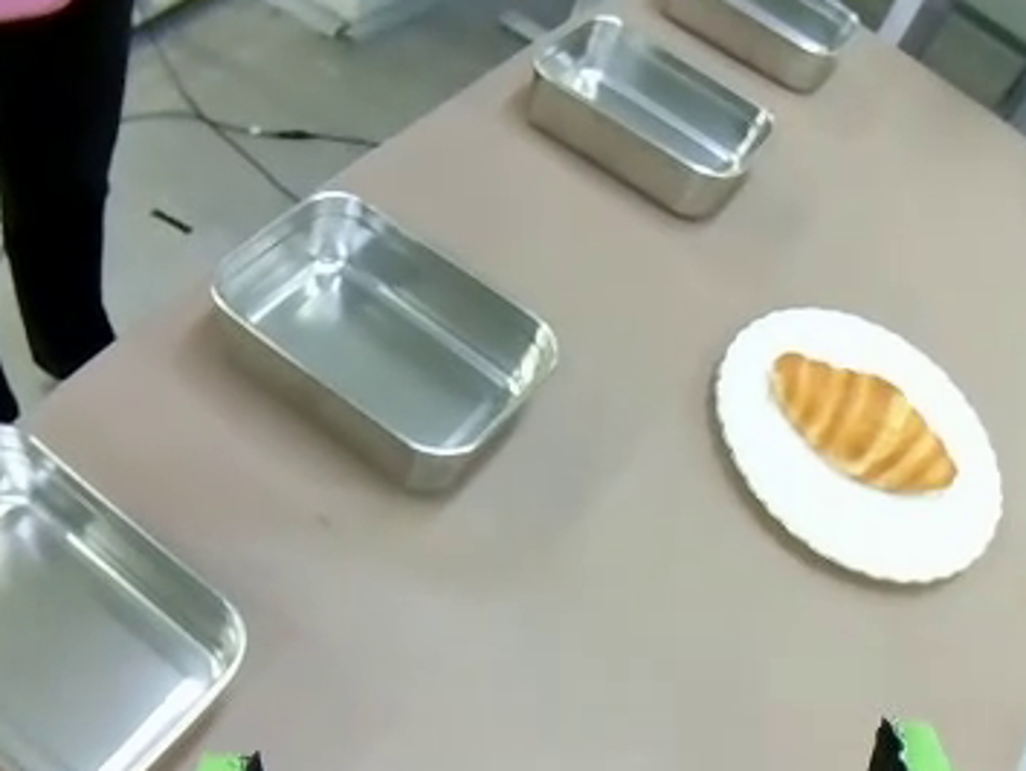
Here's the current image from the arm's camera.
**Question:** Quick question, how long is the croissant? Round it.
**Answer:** approximately 5 in

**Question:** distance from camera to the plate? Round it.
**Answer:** approximately 26 in

